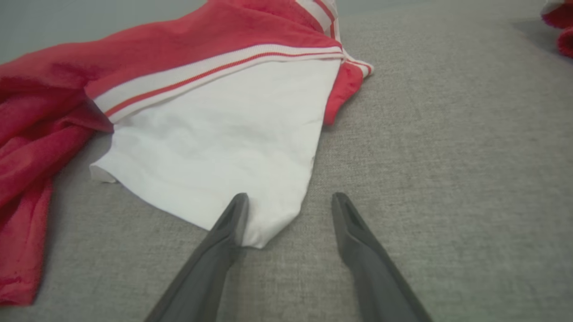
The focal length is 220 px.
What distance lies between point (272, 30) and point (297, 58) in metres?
0.026

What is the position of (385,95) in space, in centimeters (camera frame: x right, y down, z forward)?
(6.0, -5.0, 13.1)

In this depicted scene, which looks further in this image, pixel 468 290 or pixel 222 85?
pixel 222 85

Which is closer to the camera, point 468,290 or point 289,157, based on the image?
point 468,290

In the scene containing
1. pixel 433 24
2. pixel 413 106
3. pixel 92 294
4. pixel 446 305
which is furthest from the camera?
pixel 433 24

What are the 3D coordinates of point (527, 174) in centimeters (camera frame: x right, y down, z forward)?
(9.9, -0.2, 8.6)

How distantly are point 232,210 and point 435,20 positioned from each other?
0.750 feet

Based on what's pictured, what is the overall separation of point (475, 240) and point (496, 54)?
5.32 inches

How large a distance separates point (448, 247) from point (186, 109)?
0.143 meters

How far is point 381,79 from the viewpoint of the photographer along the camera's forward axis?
0.141 meters

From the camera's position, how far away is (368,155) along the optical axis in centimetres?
10.7

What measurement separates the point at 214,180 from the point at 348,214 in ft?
0.224

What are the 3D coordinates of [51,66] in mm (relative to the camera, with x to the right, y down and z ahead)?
(-135, -65, 120)

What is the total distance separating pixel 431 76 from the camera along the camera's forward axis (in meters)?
0.132

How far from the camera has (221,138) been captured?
0.121 metres

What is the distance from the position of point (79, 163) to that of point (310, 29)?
18.6 cm

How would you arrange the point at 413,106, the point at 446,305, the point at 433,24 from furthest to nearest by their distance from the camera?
the point at 433,24, the point at 413,106, the point at 446,305

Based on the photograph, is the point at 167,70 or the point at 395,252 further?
the point at 167,70

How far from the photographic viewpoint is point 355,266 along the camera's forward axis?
0.077m

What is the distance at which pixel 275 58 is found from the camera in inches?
5.32

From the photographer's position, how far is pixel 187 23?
13.1 cm

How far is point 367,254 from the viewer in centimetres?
7.4

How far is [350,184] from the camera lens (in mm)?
100
